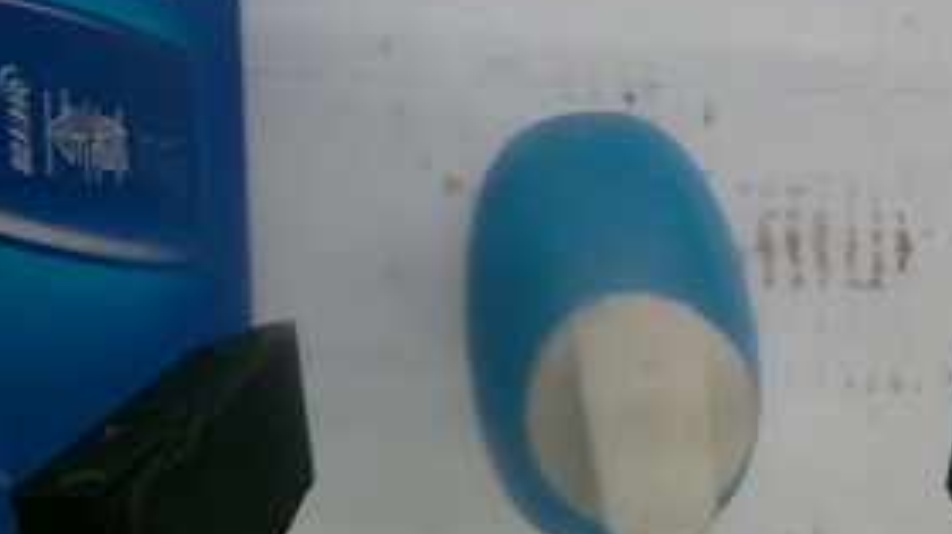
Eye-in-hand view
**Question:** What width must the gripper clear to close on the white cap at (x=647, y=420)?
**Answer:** About 3.2 cm, judging by the image.

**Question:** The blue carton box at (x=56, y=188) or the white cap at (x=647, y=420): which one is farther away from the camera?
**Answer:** Probably the blue carton box.

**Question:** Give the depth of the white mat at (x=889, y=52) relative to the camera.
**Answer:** Around 28.8 cm.

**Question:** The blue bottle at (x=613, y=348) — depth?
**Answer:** Depth: 10.1 cm.

